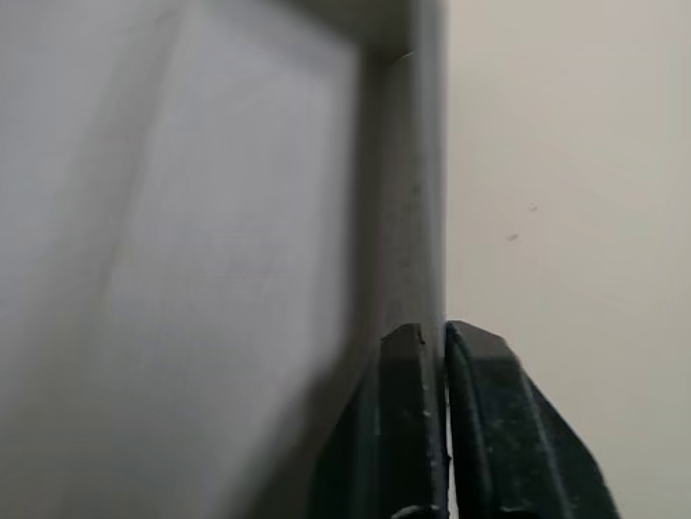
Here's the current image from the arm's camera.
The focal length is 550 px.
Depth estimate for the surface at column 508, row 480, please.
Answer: 5.8 cm
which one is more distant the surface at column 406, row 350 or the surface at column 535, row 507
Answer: the surface at column 406, row 350
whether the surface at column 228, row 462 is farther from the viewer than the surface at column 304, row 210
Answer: no
